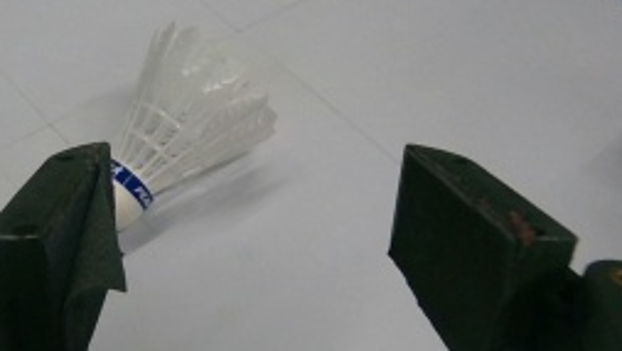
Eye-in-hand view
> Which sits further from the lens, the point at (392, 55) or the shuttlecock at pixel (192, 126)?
point at (392, 55)
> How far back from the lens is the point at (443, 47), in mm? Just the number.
346
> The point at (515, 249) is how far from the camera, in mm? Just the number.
81
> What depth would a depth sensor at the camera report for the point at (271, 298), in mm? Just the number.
207
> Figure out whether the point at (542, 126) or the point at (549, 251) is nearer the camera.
point at (549, 251)
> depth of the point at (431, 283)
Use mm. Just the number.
101
